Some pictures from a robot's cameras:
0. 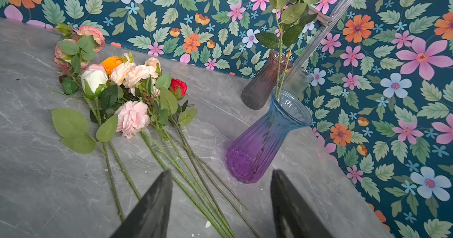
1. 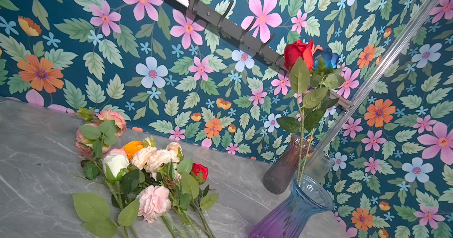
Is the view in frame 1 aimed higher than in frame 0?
yes
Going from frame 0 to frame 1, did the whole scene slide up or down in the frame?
down
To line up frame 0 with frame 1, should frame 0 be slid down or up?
down
